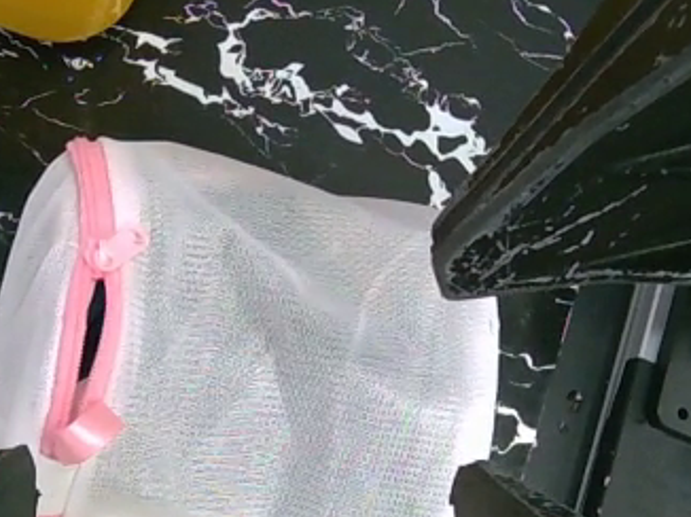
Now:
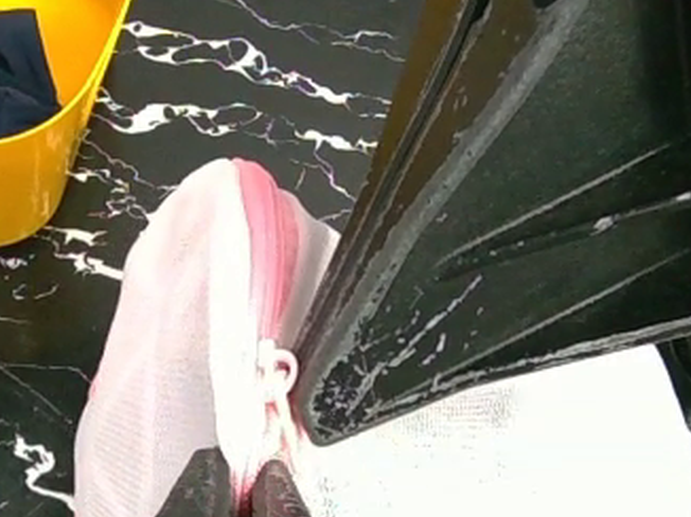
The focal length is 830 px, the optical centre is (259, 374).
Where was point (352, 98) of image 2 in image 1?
out of view
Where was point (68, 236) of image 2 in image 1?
[140, 39]
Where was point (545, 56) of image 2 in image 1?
moved
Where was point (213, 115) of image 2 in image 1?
out of view
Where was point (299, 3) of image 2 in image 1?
out of view
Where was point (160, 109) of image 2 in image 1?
out of view
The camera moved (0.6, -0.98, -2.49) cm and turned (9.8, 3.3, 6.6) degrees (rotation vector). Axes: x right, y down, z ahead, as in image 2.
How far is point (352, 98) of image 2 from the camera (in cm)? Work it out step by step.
Match in image 1: out of view, so can't triangulate
Depth ~ 51.3 cm
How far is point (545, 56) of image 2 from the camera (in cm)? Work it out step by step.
Match in image 1: it moved, so can't triangulate
Depth ~ 10.4 cm
